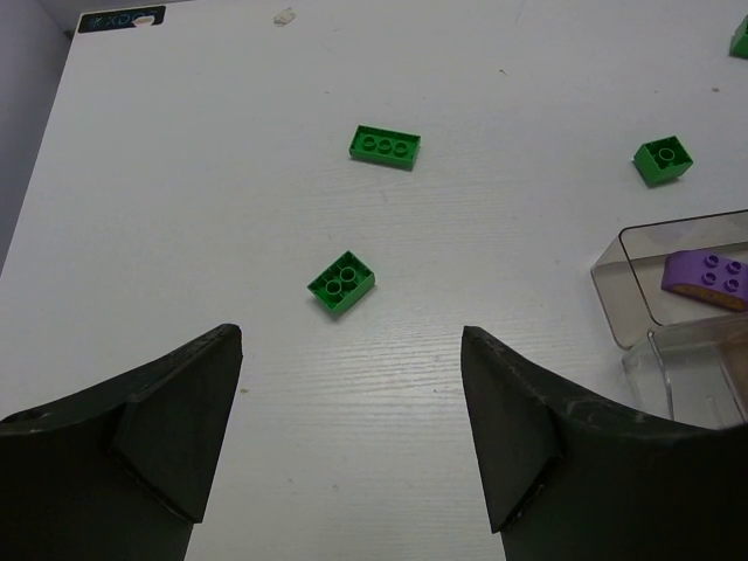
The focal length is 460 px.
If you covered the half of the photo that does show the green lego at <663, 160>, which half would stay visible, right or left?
Left

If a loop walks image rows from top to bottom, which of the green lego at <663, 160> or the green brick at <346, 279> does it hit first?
The green lego

